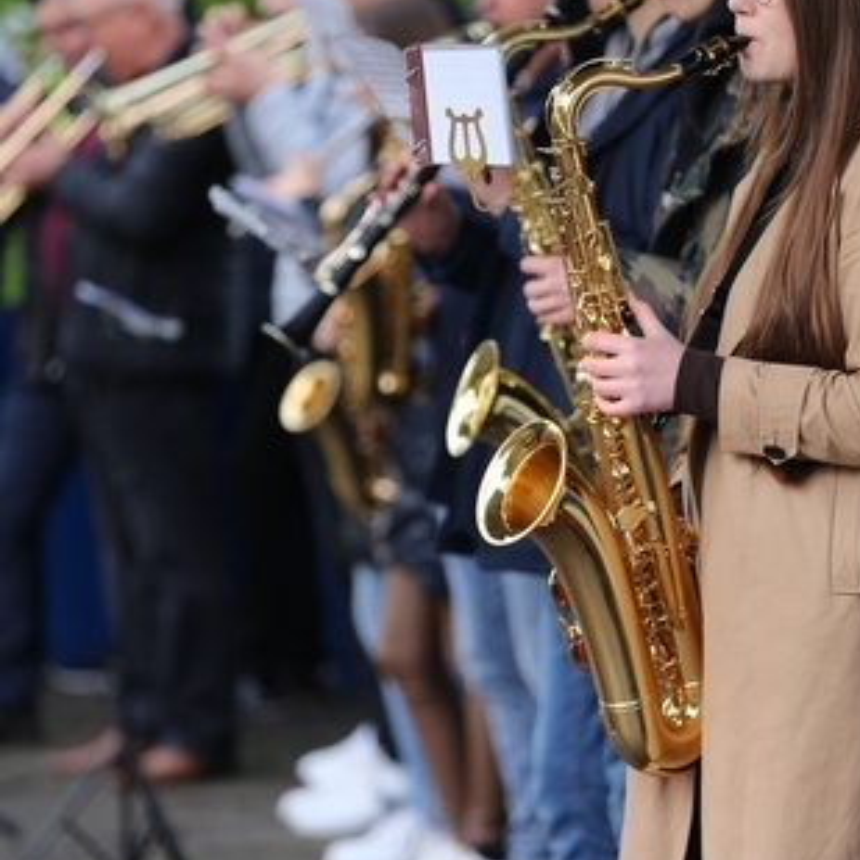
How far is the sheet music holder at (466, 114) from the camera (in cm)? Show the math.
Edges: (455, 44), (456, 171)
Real size ≈ 15.9 cm
Size in pixels = √((456 − 455)² + (171 − 44)²) = 127 px
Focal length ≈ 5140 px
Distance from the camera = focal length × real size / size in pixels = 5140 × 15.9 / 127 = 643.5 cm
